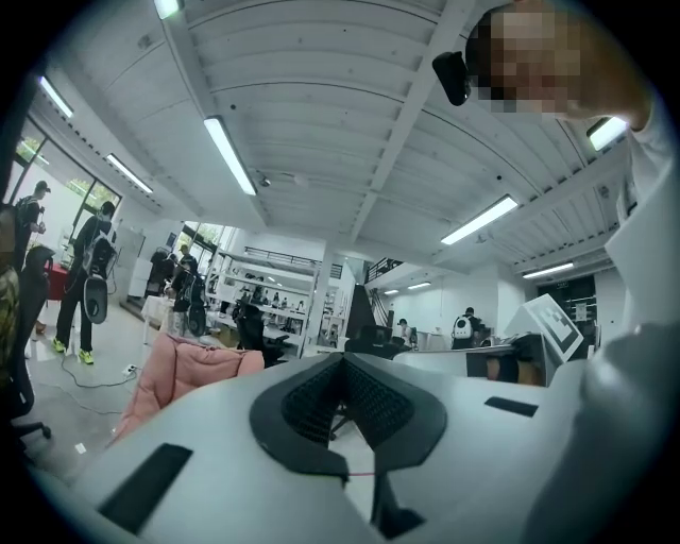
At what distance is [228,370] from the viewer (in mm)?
714

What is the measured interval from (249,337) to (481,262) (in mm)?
4848

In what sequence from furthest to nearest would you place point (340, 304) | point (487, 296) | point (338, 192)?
point (340, 304) → point (487, 296) → point (338, 192)

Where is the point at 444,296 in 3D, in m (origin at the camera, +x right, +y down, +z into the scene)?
(3.101, 0.702, 4.191)

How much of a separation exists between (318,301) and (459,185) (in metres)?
2.897

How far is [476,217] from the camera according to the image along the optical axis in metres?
1.459

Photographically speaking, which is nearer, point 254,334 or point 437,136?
point 437,136

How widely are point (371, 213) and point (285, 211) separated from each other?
1655mm

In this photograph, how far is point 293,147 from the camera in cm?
153.6

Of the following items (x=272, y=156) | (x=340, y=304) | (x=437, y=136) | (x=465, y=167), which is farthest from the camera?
(x=340, y=304)

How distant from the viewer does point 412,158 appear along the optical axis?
1432 mm

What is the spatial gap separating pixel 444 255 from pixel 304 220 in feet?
10.063

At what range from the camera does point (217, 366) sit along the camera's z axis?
68.2cm

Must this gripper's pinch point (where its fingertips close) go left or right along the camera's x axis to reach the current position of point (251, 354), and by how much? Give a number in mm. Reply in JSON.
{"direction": "left", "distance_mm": 537}

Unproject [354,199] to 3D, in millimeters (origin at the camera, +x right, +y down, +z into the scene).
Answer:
(234, -1131, 2312)

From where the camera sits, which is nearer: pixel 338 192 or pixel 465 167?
pixel 465 167

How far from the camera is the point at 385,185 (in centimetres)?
190.3

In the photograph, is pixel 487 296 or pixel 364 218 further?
pixel 487 296

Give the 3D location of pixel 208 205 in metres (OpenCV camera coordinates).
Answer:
(-2.945, -1.533, 2.881)

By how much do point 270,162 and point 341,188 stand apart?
104.0 centimetres

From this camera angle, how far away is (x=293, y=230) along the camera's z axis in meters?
3.325

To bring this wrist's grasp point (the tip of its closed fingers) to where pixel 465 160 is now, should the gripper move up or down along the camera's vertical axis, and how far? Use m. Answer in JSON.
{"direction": "up", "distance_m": 1.250}

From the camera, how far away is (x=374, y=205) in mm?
2340

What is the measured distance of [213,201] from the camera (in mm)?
2700

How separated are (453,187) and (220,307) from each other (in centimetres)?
450.4

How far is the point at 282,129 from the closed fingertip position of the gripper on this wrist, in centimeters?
207.8

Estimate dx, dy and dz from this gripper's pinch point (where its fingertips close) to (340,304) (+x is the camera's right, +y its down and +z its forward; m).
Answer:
(0.040, 0.965, 5.028)
